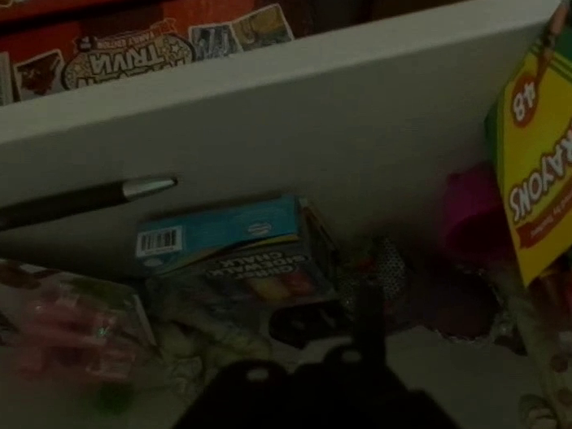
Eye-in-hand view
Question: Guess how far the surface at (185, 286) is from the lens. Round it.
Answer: ~0.34 m

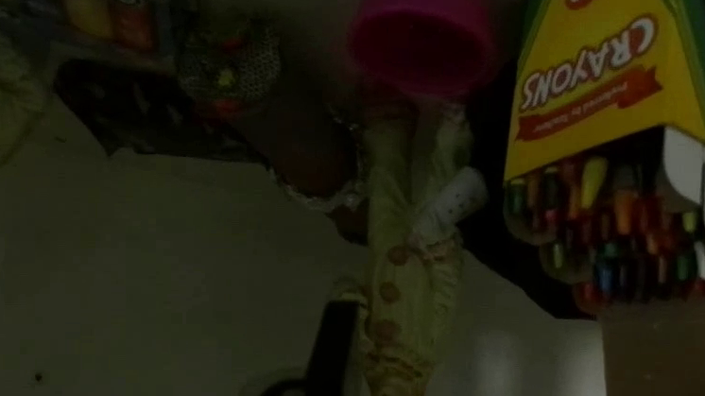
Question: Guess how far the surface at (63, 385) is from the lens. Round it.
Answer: ~0.50 m

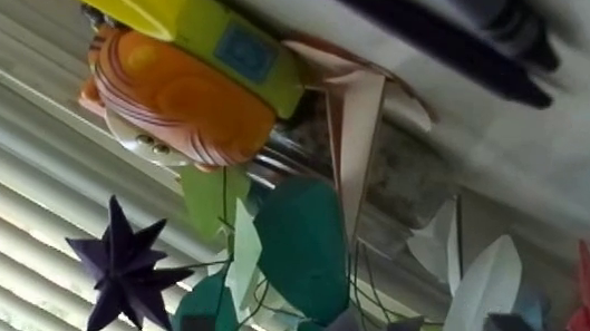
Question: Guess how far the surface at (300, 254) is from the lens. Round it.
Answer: ~0.31 m

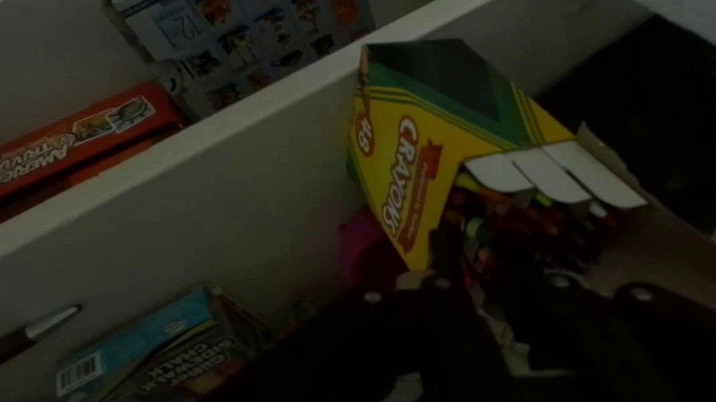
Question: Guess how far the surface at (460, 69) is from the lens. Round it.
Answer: ~0.21 m

